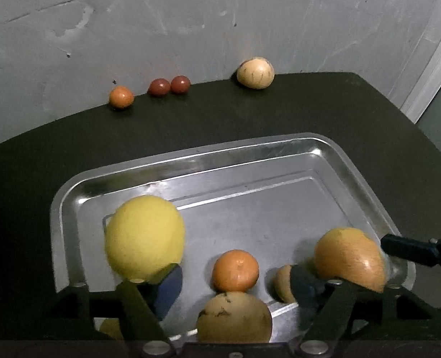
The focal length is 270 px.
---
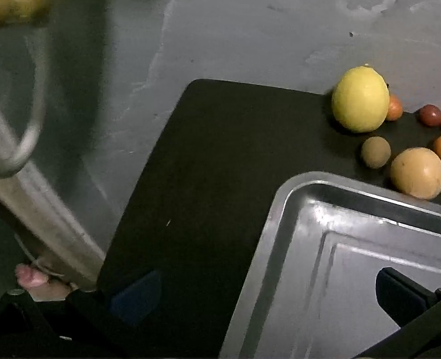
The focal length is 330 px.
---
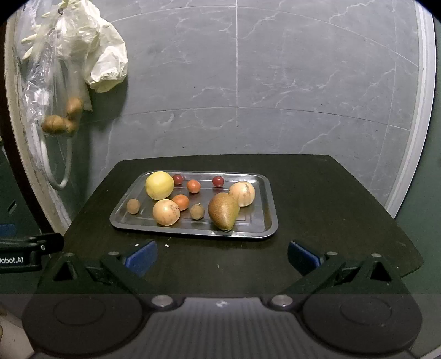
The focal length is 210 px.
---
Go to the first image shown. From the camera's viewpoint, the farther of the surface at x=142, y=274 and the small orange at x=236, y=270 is the small orange at x=236, y=270.
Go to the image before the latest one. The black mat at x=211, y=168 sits 11.2 inches from the camera.
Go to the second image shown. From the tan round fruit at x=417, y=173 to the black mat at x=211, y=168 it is 6.8 inches.
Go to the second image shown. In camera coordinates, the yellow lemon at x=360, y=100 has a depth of 10.7 inches.
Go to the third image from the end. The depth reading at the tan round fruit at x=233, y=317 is 5.0 inches.
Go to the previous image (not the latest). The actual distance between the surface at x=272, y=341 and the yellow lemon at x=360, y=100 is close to 8.3 inches.
